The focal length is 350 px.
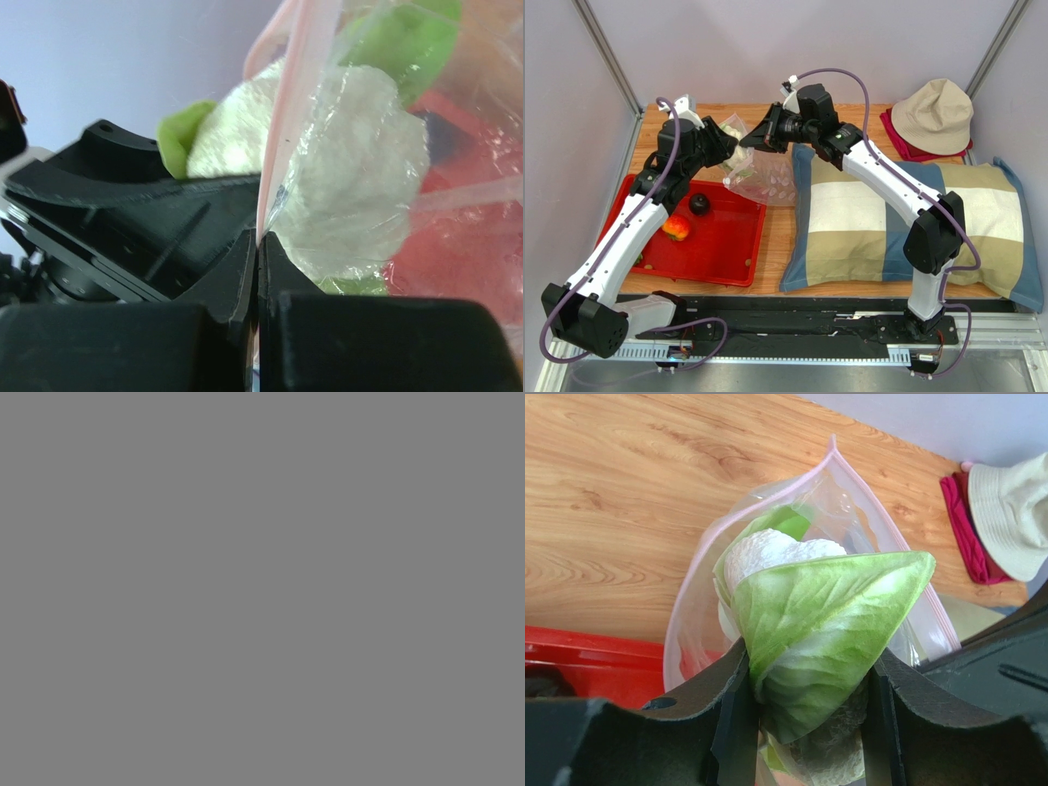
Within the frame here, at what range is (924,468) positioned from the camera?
0.661 meters

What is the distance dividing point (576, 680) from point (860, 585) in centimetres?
33.7

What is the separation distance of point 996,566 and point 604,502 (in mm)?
650

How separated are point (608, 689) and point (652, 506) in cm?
20.4

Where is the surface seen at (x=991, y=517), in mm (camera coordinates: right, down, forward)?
(380, -135, 622)

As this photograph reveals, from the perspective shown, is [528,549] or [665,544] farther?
[665,544]

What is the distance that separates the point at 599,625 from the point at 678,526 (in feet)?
0.453

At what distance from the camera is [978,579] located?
0.634 metres

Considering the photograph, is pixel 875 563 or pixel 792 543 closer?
pixel 875 563

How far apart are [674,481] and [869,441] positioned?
13.74 inches

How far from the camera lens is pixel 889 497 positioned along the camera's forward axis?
1.968ft

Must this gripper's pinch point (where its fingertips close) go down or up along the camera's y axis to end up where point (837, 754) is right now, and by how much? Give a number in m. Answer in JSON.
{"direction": "down", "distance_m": 0.034}

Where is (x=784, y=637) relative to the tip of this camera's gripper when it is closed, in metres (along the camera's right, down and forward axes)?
(-0.012, -0.006, -0.043)

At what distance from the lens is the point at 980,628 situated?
408 mm

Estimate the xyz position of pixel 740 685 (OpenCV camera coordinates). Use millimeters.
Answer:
(-11, 24, 89)

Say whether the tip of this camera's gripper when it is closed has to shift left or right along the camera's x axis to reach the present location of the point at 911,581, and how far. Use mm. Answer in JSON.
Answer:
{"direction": "right", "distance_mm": 27}

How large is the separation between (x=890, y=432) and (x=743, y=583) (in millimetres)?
624

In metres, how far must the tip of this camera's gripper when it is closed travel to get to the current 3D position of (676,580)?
0.297

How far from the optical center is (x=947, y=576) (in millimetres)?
620

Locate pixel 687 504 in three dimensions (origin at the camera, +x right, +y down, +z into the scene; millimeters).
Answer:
(-119, -103, 438)

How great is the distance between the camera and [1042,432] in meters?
0.616

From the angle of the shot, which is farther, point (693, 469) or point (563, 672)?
point (693, 469)

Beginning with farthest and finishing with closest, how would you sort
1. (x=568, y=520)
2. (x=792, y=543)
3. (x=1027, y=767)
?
1. (x=568, y=520)
2. (x=792, y=543)
3. (x=1027, y=767)

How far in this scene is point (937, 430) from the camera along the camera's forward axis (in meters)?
0.625

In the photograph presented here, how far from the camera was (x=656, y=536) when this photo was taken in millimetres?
412

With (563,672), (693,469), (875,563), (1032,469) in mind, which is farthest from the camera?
(1032,469)

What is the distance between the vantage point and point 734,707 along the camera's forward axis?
0.255ft
